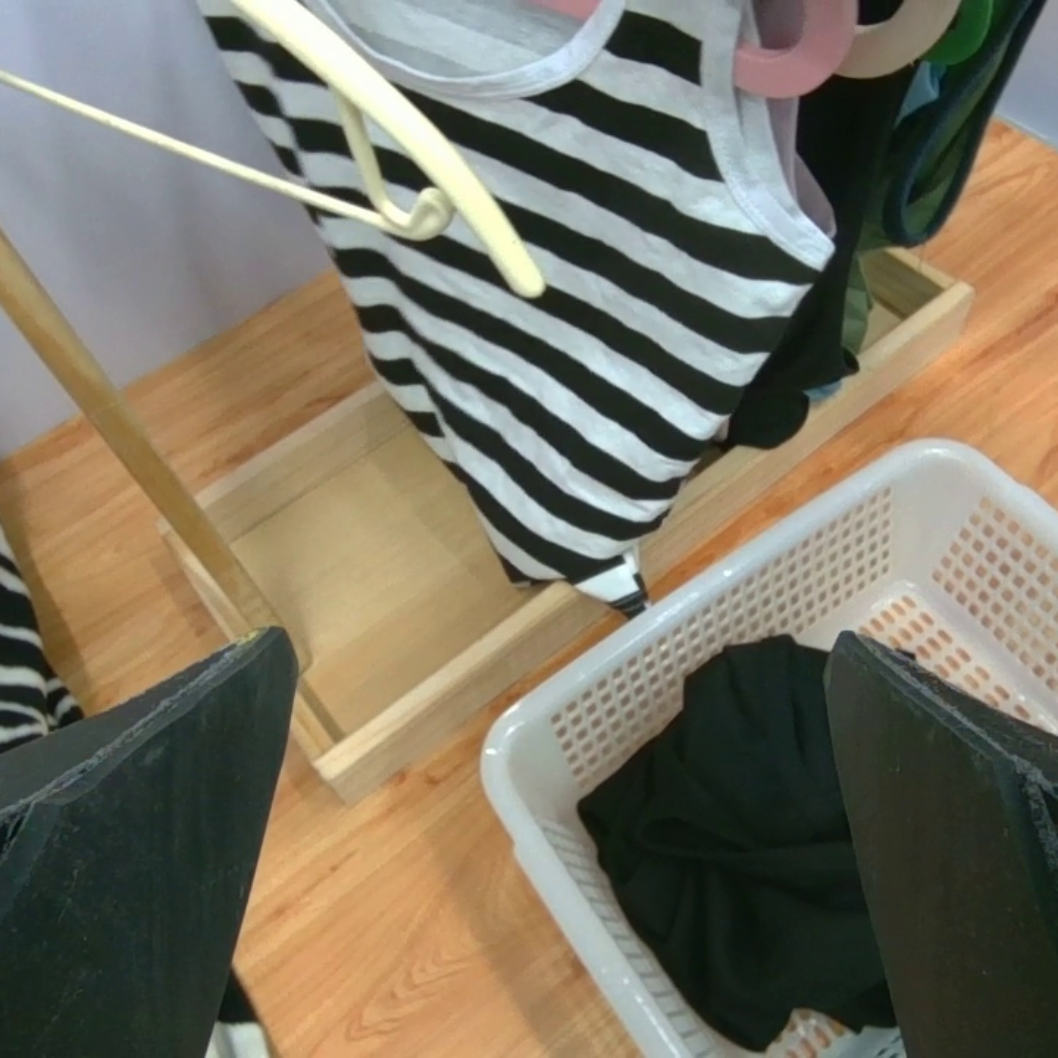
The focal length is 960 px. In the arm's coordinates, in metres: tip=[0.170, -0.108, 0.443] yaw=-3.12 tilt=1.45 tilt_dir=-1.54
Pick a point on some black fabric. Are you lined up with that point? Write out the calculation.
Black fabric: pixel (717, 828)
Going straight down, the gripper lands at: (636, 985)
Gap right in the image ≈ 0.043 m
Gap up in the image ≈ 0.078 m
Image right, in the arm's axes = (cos(yaw), sin(yaw)) = (cos(-3.12), sin(-3.12)) = (-1.000, -0.022)
Image up, in the arm's axes = (-sin(yaw), cos(yaw)) = (0.022, -1.000)
Move = gap right * image right + gap up * image up = 0.043 * (-1.000, -0.022) + 0.078 * (0.022, -1.000) = (-0.041, -0.079) m
Goal = tip + move = (0.170, -0.108) + (-0.041, -0.079) = (0.129, -0.187) m
Length of the move = sqrt((-0.041)^2 + (-0.079)^2) = 0.089 m
Lined up (within 0.02 m)? 0.089 >= 0.02, so no
